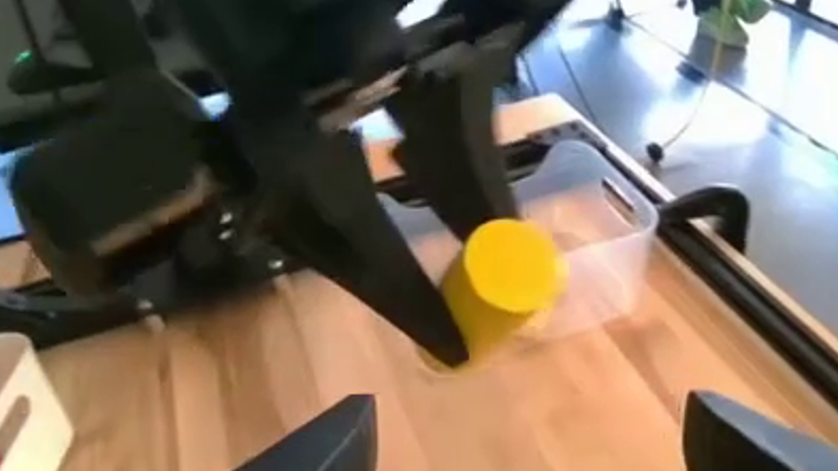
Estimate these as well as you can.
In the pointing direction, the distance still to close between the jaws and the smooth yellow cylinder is 9.6 cm.
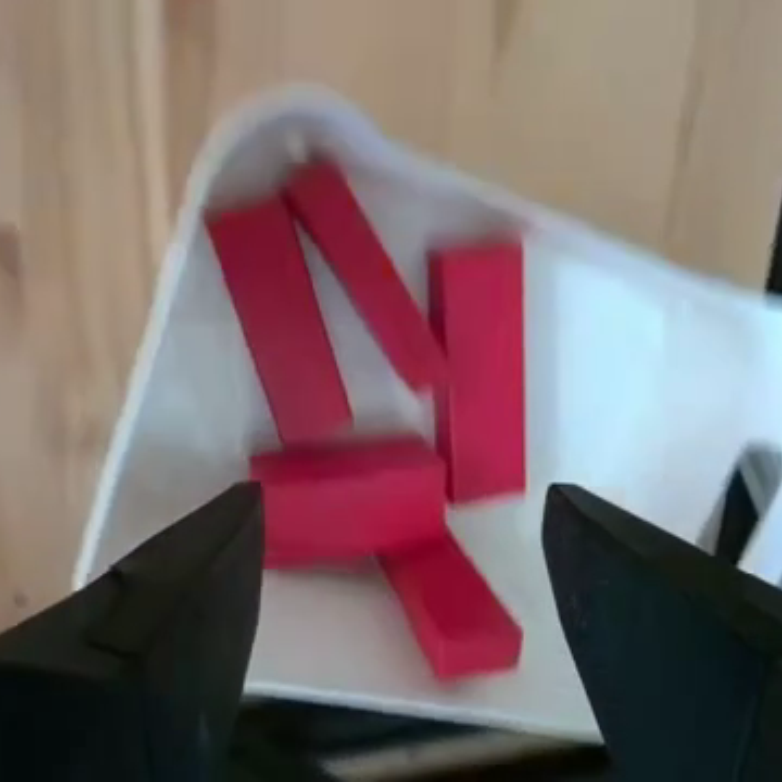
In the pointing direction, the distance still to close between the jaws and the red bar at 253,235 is 12.0 cm.
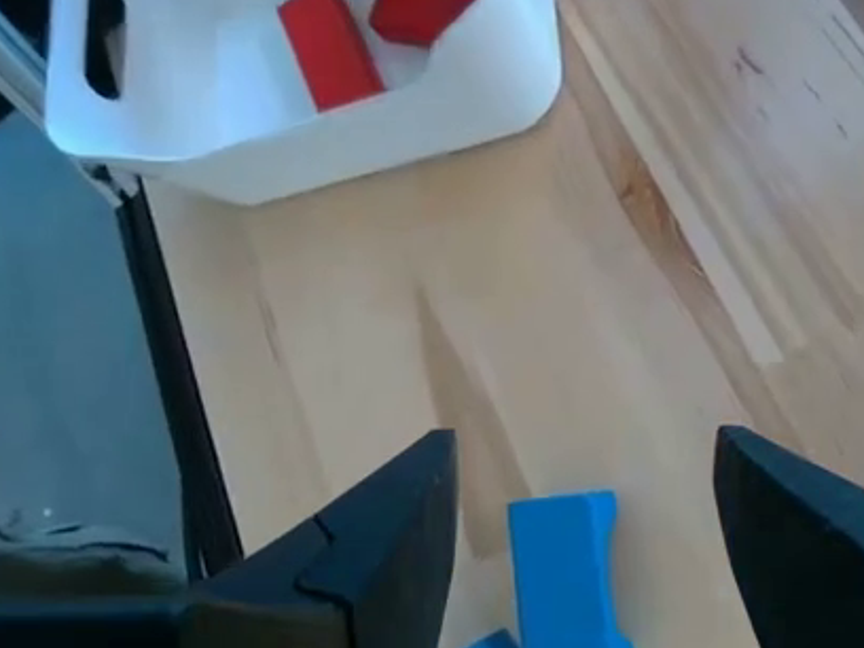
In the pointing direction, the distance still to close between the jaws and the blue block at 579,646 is 6.5 cm.
